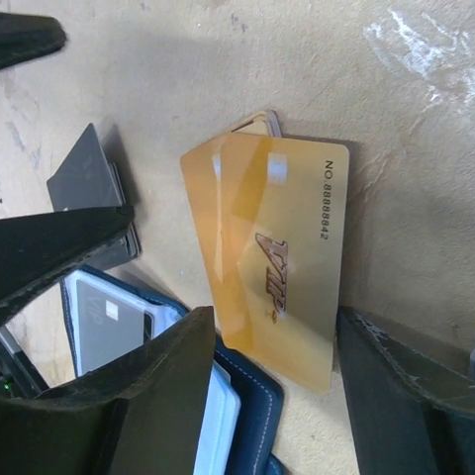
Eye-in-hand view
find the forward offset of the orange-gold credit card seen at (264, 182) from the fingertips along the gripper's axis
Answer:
3.6 centimetres.
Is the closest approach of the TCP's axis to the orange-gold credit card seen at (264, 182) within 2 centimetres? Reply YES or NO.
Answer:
NO.
